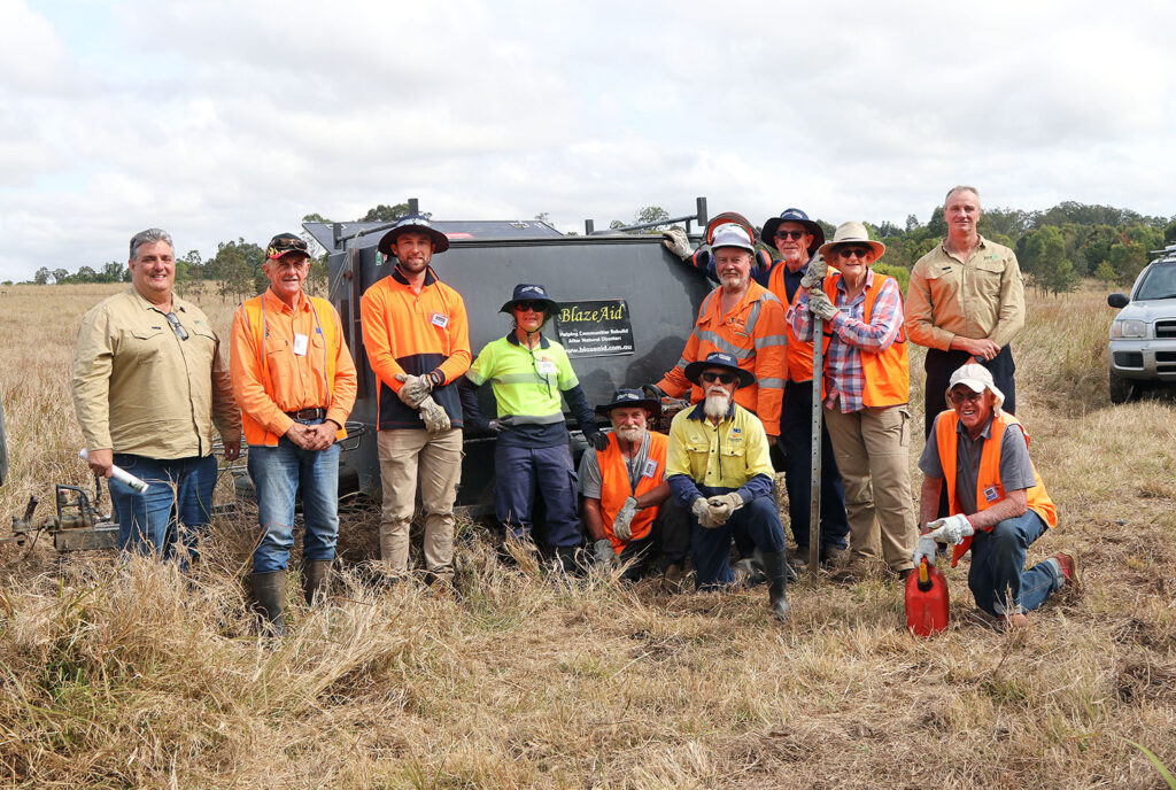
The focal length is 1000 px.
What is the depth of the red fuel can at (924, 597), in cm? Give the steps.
Edge pixels: (924, 557), (927, 636)
Real span: about 39.1 cm
Span in the image = sqrt((927 - 924)^2 + (636 - 557)^2) = 79 px
Distance = focal length * real span / span in the image = 1000 * 39.1 / 79 = 494.9 cm
